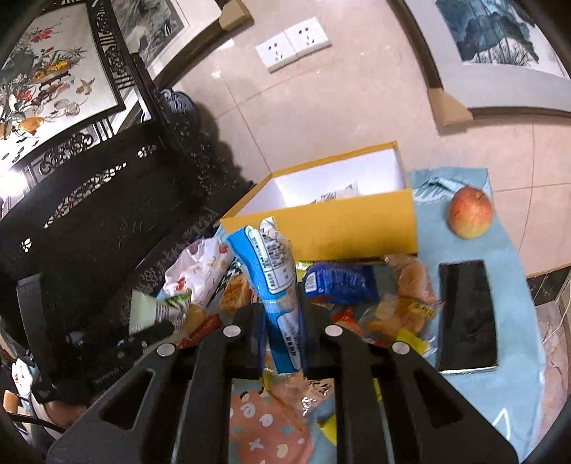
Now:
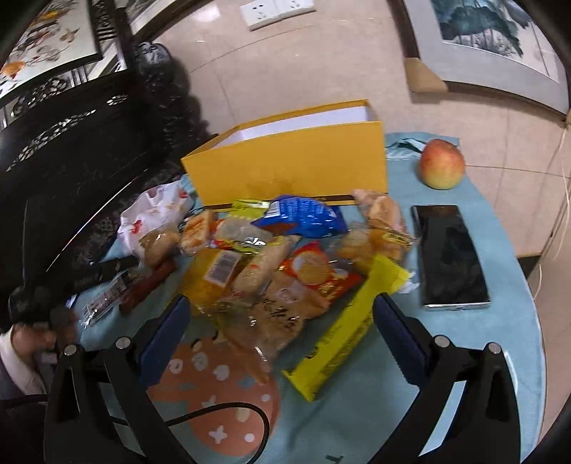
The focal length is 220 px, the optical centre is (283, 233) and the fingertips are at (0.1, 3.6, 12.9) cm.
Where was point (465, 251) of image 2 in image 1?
[484, 310]
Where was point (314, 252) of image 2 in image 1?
[347, 323]
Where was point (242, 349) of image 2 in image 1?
[283, 404]
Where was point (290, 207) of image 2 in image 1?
[326, 281]
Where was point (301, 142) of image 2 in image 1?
[335, 212]
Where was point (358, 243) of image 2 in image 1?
[386, 316]
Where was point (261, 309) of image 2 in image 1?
[300, 377]
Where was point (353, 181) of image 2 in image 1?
[384, 243]
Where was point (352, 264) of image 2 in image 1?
[379, 335]
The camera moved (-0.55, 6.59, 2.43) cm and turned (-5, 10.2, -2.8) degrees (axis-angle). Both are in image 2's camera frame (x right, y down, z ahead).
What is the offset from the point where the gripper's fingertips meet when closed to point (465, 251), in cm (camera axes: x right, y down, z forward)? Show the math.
In image 1: (484, 310)
Lens distortion: too large to triangulate
Depth ≈ 17.4 cm
Right of the camera ≈ 19.4 cm
Down from the camera ≈ 2.0 cm
From the fingertips = (right, down, depth) - fingertips = (19.4, 2.0, 17.4) - (0.1, 3.6, 12.9) = (19.3, -1.6, 4.5) cm
Would the fingertips close on that exact spot? no
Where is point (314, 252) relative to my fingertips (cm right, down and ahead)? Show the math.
In image 1: (347, 323)
Lens distortion: too large to triangulate
Depth ≈ 22.7 cm
Right of the camera = (x - centre x) * depth / focal length = (314 - 283) * 22.7 / 220 = 3.2 cm
Down from the camera = (y - centre y) * depth / focal length = (252 - 233) * 22.7 / 220 = 2.0 cm
From the fingertips = (right, down, depth) - fingertips = (3.2, 2.0, 22.7) - (0.1, 3.6, 12.9) = (3.1, -1.6, 9.8) cm
Would the fingertips close on that exact spot? no
